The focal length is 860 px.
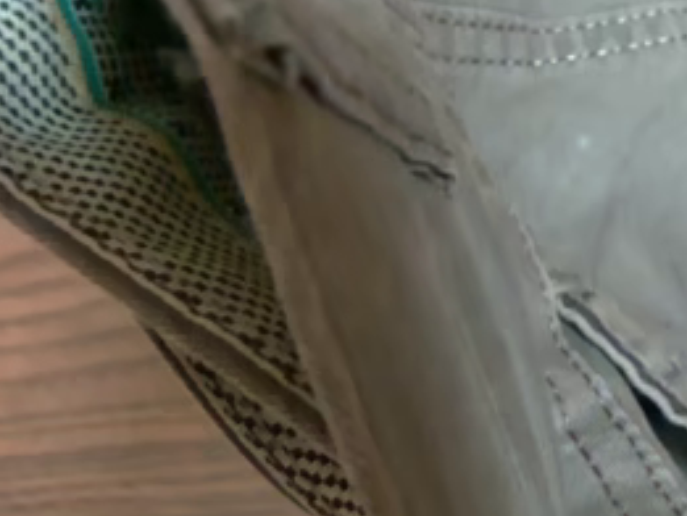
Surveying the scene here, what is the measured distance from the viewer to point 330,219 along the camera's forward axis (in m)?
0.09

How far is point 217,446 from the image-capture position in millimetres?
243

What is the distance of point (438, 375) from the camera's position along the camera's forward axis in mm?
94

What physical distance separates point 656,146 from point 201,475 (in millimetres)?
158

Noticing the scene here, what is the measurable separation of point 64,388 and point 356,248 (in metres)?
0.17

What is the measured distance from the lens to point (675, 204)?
0.773 ft

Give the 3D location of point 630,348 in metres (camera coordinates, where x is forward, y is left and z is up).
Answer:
(0.226, -0.079, -0.025)

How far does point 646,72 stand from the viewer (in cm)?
23.3

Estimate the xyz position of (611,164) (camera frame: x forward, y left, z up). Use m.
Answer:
(0.236, -0.076, 0.027)

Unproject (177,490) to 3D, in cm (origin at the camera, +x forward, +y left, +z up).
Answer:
(24.4, 4.5, -6.5)

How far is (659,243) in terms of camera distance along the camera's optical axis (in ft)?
0.77

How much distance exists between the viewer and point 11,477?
24.5cm

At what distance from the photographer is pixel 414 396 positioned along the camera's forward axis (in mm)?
92

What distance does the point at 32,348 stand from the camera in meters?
0.24
